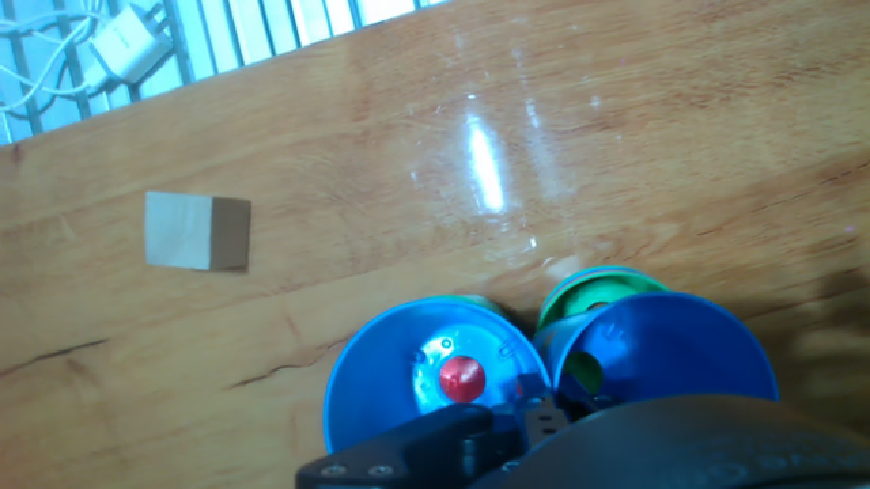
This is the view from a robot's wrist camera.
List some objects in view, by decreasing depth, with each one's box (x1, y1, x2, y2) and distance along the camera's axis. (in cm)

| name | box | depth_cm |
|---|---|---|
| white power adapter | [84, 4, 173, 90] | 43.8 |
| wooden cube | [144, 192, 251, 270] | 40.3 |

